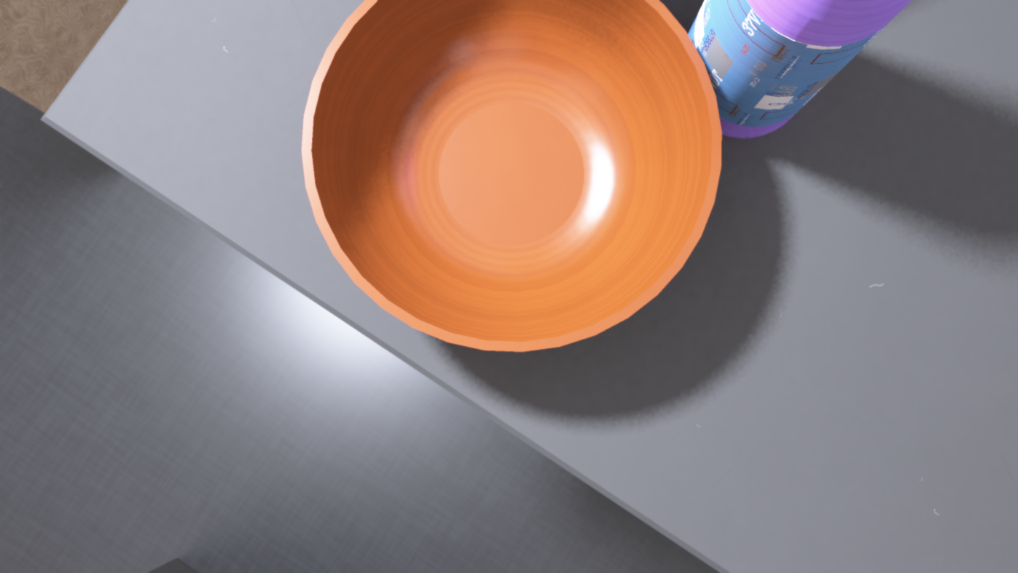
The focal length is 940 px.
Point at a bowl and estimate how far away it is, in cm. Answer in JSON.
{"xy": [511, 162], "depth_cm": 33.8}
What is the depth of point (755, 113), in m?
0.313
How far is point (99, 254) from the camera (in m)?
1.090
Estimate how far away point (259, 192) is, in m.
0.340
